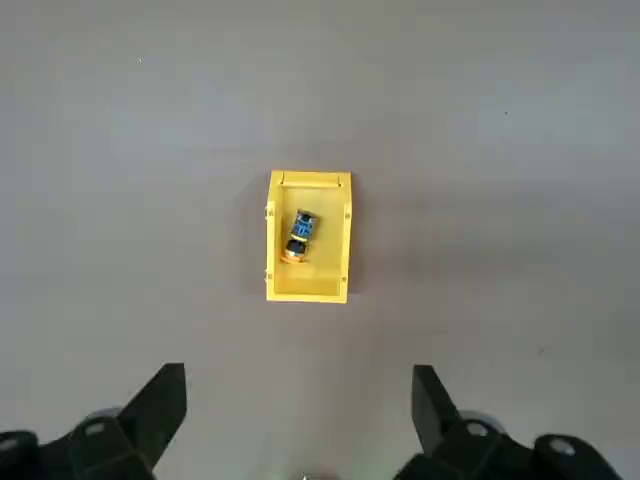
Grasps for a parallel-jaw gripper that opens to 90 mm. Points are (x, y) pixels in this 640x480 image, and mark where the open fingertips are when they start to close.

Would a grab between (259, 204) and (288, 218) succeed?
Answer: Yes

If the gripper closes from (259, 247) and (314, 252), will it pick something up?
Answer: Yes

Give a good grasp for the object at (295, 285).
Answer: [[262, 234], [319, 235]]

